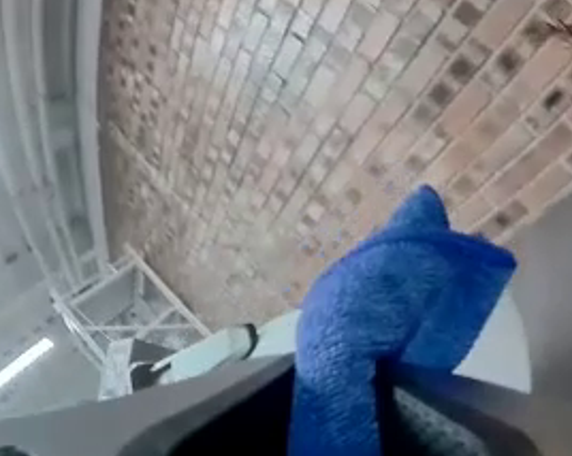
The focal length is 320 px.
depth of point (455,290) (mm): 108
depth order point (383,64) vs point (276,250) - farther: point (276,250)
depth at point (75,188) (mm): 2562
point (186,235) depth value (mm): 1645
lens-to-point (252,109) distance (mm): 929
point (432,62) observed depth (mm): 563
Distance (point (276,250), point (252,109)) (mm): 537
